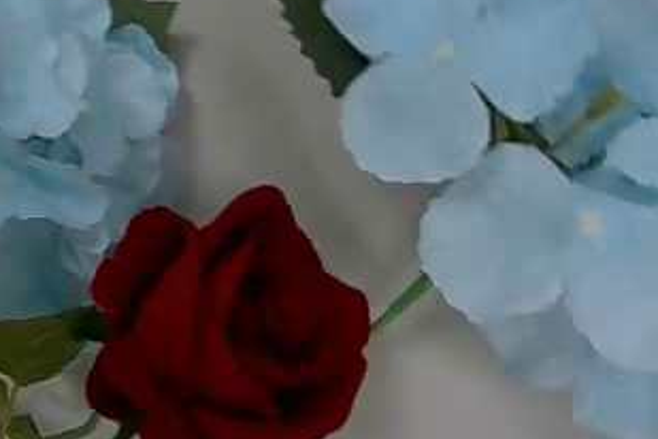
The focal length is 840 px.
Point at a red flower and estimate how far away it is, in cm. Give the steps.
Pixel: (226, 342)
Edges: (122, 237), (325, 435)
Size in the image = √((325 - 122)² + (435 - 237)²) = 284 px
Actual size ≈ 8.3 cm
Depth = focal length · actual size / size in the image = 840 · 8.3 / 284 = 24.5 cm
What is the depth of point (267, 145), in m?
0.301
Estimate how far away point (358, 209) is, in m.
0.286
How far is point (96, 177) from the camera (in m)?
0.287
